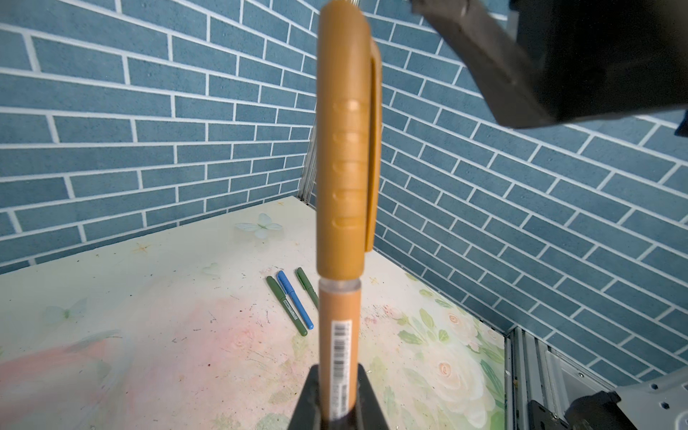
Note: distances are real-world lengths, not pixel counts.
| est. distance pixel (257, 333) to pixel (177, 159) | 0.349 meters. |
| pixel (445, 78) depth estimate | 0.550 meters. |
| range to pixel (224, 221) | 0.598 meters. |
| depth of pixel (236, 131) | 0.543 meters. |
